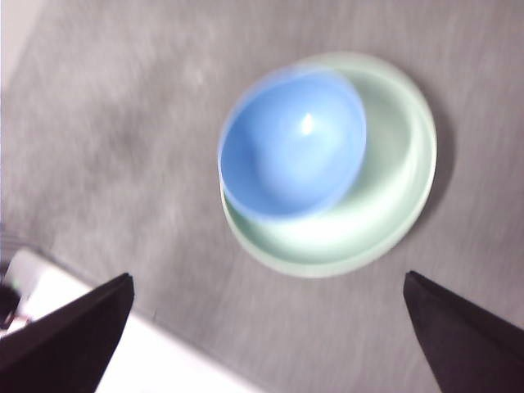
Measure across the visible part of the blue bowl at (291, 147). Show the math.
Physical span: about 12.8 cm
Edge pixels: (219, 144), (365, 144)
Span in the image = 365 - 219 = 146 px
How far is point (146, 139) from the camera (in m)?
0.47
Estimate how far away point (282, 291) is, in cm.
33.8
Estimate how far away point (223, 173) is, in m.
0.33
